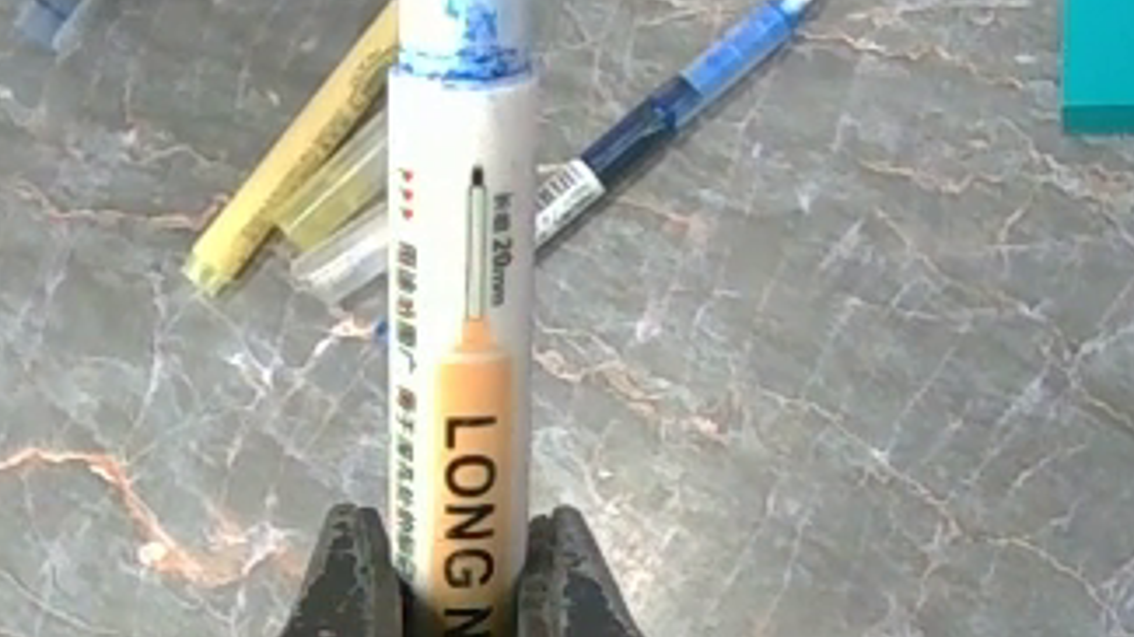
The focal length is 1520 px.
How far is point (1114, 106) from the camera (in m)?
0.28
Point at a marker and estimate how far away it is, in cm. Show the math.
Position in the image: (460, 99)
Opposite edges: (393, 290), (530, 290)
Size in pixels = 530 - 393 = 137 px
Real size ≈ 1.0 cm
Depth = focal length × real size / size in pixels = 1520 × 1.0 / 137 = 11.1 cm
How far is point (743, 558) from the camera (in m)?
0.29
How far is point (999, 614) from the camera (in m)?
0.28
